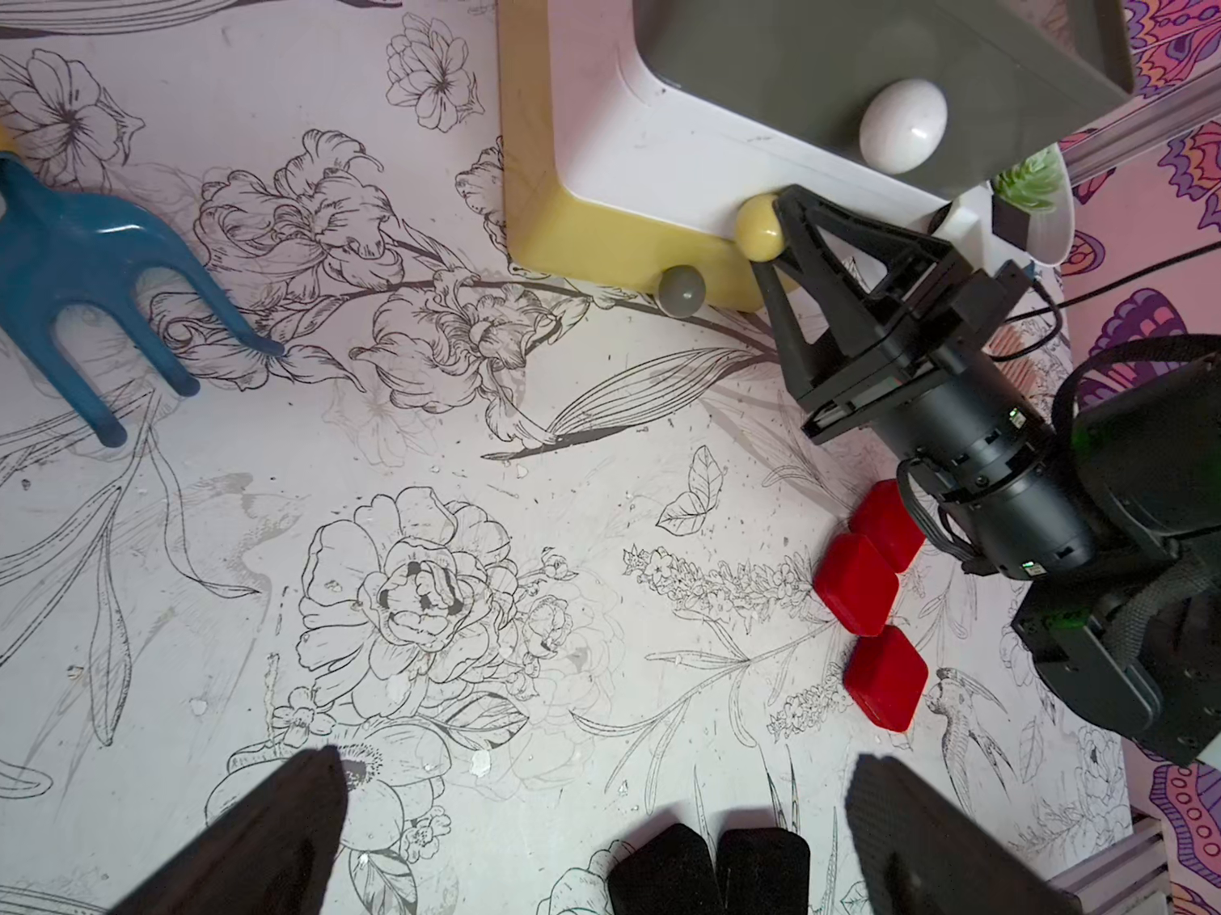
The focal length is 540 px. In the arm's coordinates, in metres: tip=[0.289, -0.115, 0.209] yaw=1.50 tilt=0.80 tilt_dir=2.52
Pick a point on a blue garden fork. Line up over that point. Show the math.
Blue garden fork: at (95, 278)
Spot straight below the gripper: (407, 655)
Offset right in the picture ≈ -0.136 m
Offset up in the picture ≈ 0.151 m
Picture right, in the arm's axes = (cos(yaw), sin(yaw)) = (cos(1.50), sin(1.50)) = (0.071, 0.997)
Picture up, in the arm's axes = (-sin(yaw), cos(yaw)) = (-0.997, 0.071)
Move = offset right * picture right + offset up * picture up = -0.136 * (0.071, 0.997) + 0.151 * (-0.997, 0.071) = (-0.160, -0.125) m
New position = tip + move = (0.289, -0.115) + (-0.160, -0.125) = (0.129, -0.240) m
Length of the move = sqrt((-0.160)^2 + (-0.125)^2) = 0.203 m
Lined up to begin with (within 0.02 m)? 0.203 >= 0.02, so no
